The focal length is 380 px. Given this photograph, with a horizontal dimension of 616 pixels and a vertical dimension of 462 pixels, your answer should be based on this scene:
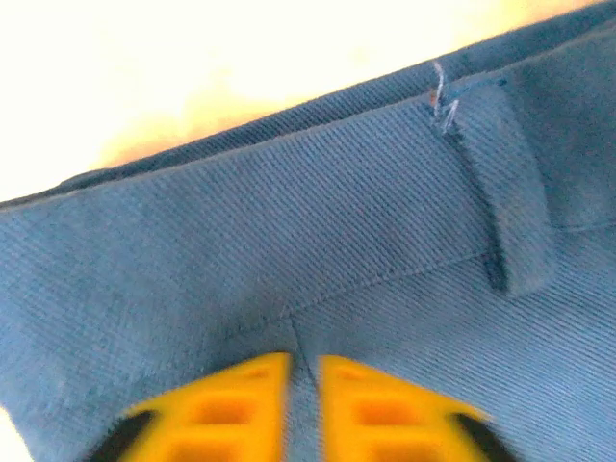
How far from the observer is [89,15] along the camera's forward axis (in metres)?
0.098

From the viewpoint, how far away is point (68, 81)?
102mm

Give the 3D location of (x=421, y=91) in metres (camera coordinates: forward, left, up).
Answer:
(0.099, -0.031, 0.037)

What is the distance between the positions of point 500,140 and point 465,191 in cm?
1.4

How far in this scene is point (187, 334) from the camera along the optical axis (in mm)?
88

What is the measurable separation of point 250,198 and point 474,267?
5.7 centimetres

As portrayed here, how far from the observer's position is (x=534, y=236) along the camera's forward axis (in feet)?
0.296

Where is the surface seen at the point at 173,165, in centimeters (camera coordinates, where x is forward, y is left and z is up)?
(10.0, 3.4, 1.8)

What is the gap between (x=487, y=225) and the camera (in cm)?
9.1

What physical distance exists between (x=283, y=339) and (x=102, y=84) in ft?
0.273

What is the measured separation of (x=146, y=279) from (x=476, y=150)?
81 mm

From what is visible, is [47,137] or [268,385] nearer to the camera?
[268,385]

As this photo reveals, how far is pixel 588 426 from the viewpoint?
0.334 ft

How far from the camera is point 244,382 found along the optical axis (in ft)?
0.247

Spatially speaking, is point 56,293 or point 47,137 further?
point 47,137

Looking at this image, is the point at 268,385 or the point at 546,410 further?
the point at 546,410

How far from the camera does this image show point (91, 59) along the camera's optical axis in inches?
3.94
